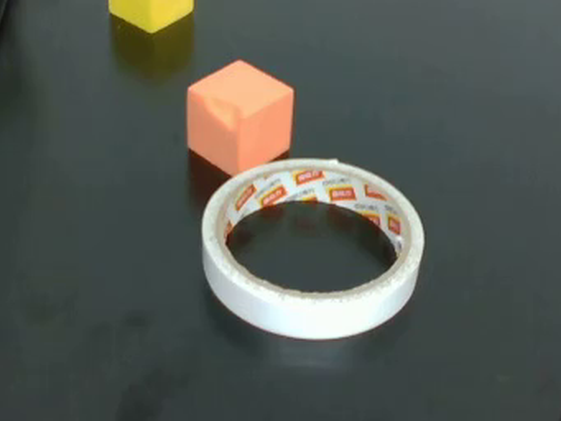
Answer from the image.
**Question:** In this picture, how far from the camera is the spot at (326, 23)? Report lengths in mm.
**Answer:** 613

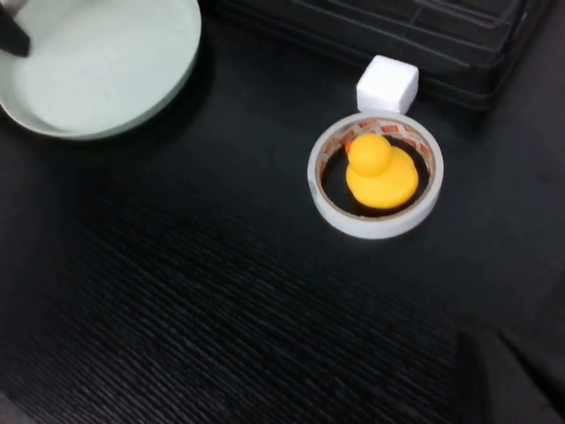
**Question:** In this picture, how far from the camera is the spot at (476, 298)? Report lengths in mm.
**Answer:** 349

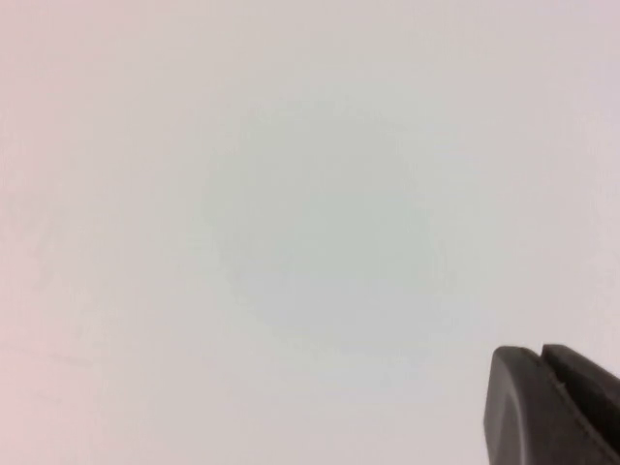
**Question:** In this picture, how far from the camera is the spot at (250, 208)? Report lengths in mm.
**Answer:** 366

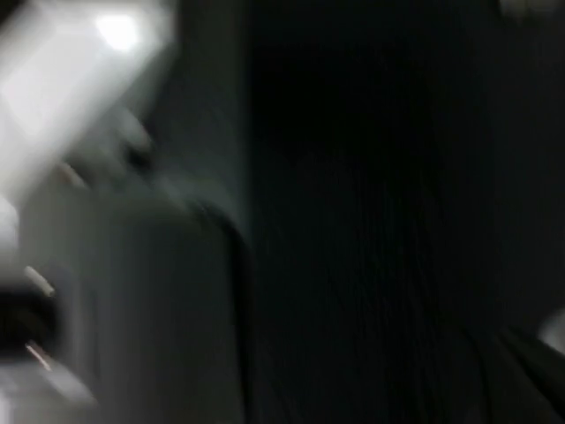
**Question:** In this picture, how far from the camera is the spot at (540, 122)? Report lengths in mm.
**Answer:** 470

